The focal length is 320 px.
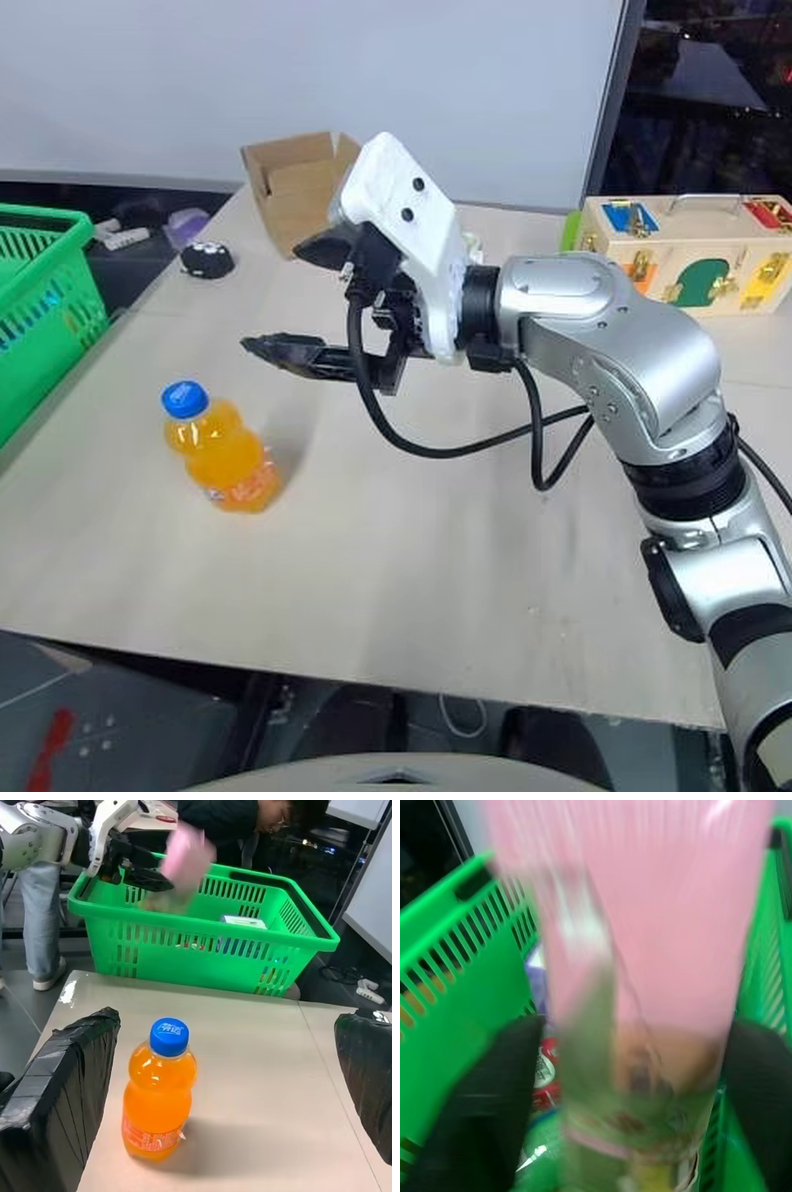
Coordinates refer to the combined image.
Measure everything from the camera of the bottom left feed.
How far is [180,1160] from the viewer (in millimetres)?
311

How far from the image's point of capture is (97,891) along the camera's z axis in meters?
0.554

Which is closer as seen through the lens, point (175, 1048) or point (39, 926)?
point (175, 1048)

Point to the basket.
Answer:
(205, 910)

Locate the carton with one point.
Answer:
(186,853)

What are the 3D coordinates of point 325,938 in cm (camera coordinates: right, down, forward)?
(20.0, -8.7, 49.7)

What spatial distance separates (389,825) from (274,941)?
33.71 inches

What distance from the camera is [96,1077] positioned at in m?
0.084

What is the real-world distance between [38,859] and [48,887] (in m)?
0.946

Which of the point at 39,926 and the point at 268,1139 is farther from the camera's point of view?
the point at 39,926

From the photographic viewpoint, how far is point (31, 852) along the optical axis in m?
0.360

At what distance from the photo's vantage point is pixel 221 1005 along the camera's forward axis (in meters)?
0.517

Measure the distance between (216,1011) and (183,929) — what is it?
0.135 metres

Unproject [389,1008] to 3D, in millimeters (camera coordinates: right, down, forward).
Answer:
(570, 37, 946)

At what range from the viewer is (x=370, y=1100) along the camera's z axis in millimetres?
82

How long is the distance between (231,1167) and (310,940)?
1.109 feet

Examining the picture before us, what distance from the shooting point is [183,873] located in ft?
1.558

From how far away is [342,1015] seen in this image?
4.15 inches
